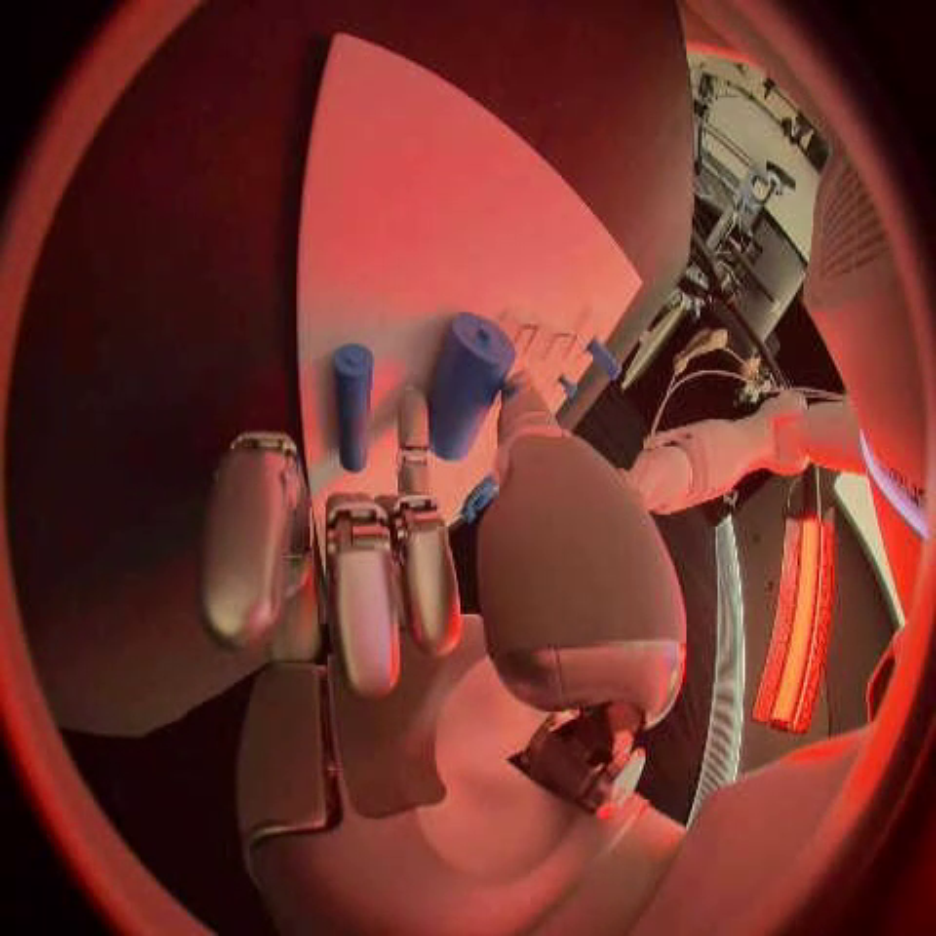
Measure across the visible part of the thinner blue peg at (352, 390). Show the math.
Real span ≈ 4.8 cm
Edge pixels: (352, 344), (352, 470)
Span in pixels = 470 - 344 = 126 px
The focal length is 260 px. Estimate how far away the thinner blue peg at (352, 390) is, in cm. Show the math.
Depth = focal length * real span / span in pixels = 260 * 4.8 / 126 = 9.9 cm
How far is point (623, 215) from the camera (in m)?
0.139
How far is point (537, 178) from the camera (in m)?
0.085
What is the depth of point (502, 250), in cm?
10.5
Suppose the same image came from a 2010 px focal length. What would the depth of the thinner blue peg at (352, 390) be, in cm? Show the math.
Depth = focal length * real span / span in pixels = 2010 * 4.8 / 126 = 76.6 cm
